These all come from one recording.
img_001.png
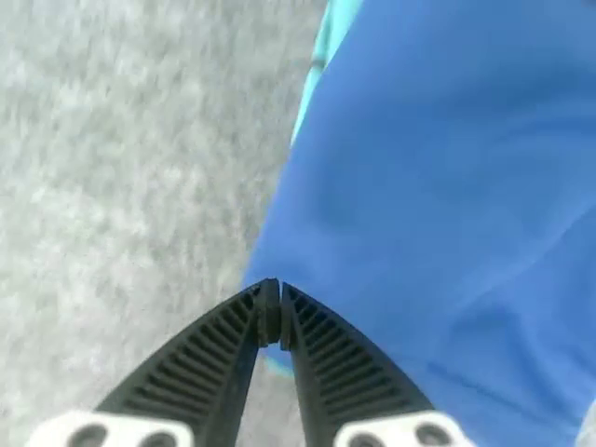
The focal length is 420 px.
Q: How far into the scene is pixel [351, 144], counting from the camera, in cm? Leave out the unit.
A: 17.2
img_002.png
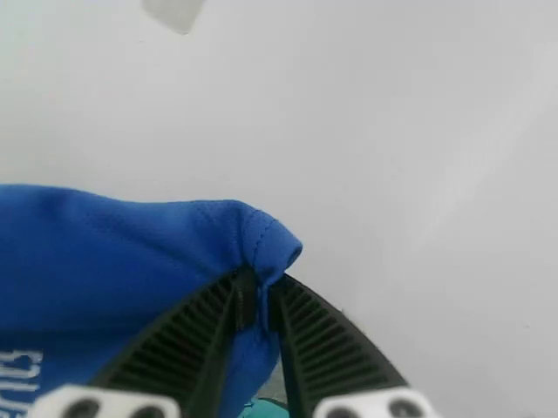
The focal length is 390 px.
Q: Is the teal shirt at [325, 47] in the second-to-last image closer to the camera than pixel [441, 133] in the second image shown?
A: Yes
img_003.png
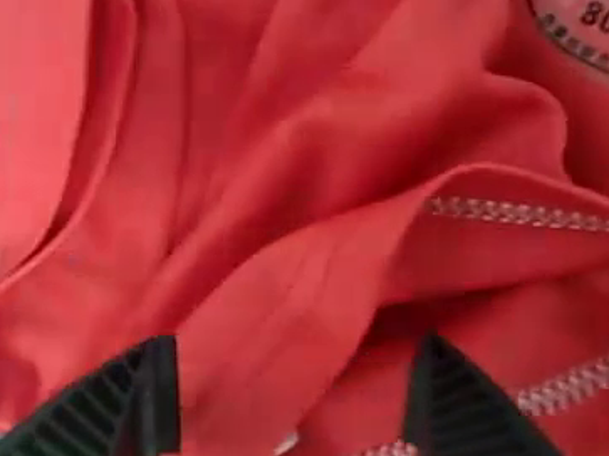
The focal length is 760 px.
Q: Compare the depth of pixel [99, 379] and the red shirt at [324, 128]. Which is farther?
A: red shirt at [324, 128]
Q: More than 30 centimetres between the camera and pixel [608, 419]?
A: No
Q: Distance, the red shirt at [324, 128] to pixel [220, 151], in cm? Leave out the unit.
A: 3.3
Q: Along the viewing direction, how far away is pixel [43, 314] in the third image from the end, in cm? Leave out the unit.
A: 21.3
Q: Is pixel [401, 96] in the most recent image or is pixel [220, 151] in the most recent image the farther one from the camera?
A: pixel [220, 151] in the most recent image
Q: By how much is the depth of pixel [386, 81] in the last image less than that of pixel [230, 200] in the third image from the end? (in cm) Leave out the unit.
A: 6.2
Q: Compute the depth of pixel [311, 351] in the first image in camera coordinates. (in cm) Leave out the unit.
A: 10.1
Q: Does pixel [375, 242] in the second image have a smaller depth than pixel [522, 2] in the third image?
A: No
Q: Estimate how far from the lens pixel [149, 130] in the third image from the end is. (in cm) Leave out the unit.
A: 19.0
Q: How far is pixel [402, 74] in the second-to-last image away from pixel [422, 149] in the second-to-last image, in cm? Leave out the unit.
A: 12.3
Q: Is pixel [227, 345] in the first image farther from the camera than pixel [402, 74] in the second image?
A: No
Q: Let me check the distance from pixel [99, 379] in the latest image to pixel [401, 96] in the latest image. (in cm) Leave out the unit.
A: 7.2
